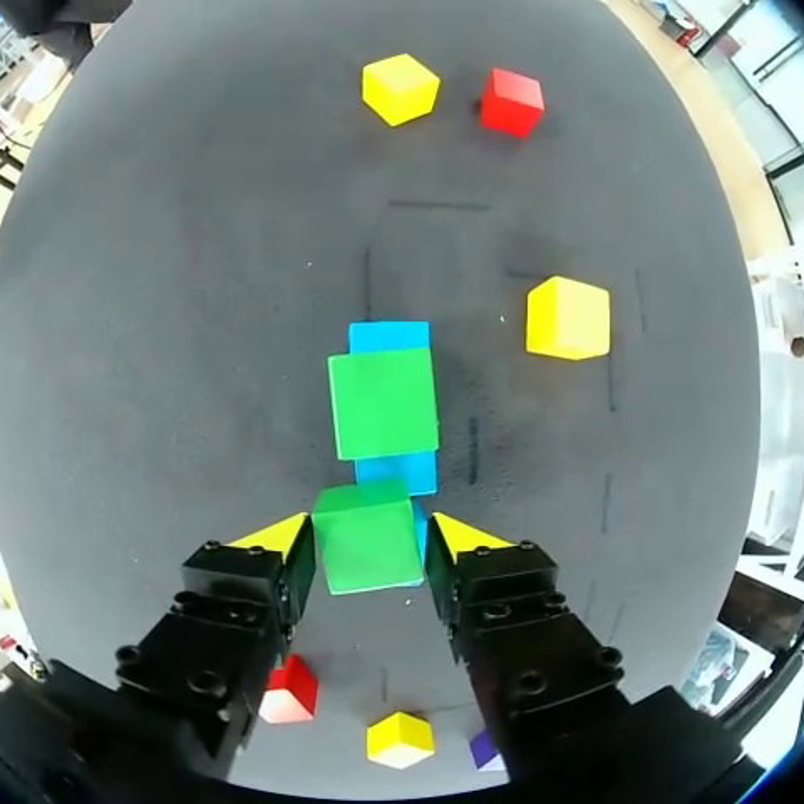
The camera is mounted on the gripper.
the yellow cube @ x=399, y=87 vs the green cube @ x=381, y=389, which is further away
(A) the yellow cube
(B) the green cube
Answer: (A) the yellow cube
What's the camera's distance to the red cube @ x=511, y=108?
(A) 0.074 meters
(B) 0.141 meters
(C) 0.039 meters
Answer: (B) 0.141 meters
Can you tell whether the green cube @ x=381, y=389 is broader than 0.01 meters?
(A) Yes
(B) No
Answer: (A) Yes
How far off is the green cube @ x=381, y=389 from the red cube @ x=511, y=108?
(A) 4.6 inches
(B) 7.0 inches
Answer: (B) 7.0 inches
